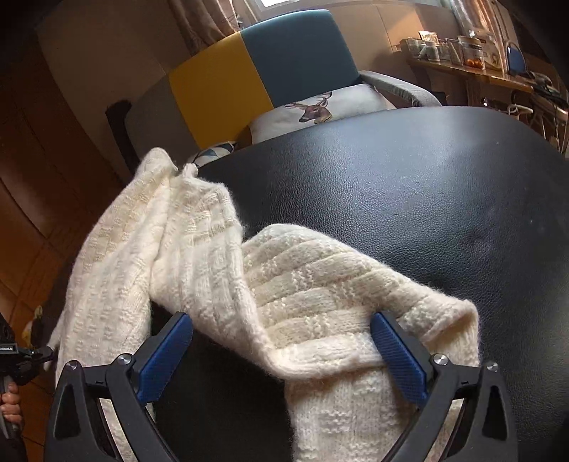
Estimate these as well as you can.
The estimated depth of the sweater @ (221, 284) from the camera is 135 mm.
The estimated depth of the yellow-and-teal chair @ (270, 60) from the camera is 605 mm.
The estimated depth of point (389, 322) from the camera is 87 mm.
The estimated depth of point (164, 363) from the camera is 74 mm.
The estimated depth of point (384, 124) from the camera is 265 mm.
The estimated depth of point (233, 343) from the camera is 112 mm.
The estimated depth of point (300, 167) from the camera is 265 mm.
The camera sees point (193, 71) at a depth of 636 mm.
